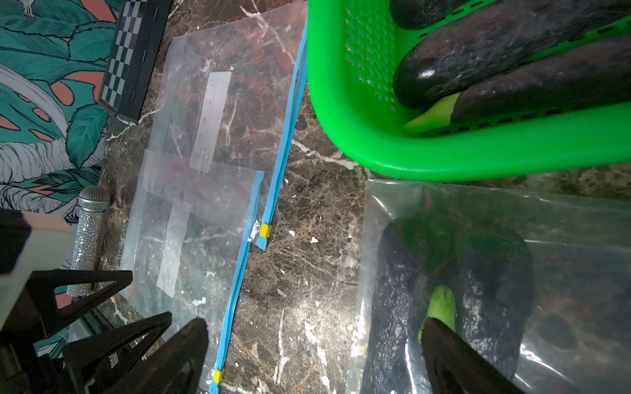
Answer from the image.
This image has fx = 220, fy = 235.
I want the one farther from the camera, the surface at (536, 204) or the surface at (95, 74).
surface at (95, 74)
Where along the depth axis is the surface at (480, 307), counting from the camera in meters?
0.12
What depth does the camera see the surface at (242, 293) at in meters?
0.27
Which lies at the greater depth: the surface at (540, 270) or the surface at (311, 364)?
surface at (311, 364)
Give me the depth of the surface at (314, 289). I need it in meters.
0.22
